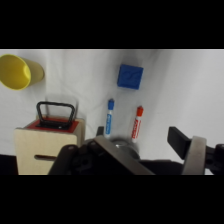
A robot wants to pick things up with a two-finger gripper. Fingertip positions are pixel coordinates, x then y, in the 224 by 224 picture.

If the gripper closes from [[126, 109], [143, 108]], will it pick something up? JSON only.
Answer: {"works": false, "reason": "off_balance"}

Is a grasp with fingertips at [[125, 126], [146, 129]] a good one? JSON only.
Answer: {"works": true}

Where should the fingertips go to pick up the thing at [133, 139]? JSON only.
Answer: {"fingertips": [[130, 124], [142, 125]]}

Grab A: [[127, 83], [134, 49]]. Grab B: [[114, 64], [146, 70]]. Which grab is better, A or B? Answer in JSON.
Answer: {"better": "B", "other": "finger_hits_object"}

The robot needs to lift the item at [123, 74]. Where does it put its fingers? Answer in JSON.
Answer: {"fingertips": [[114, 74], [143, 79]]}

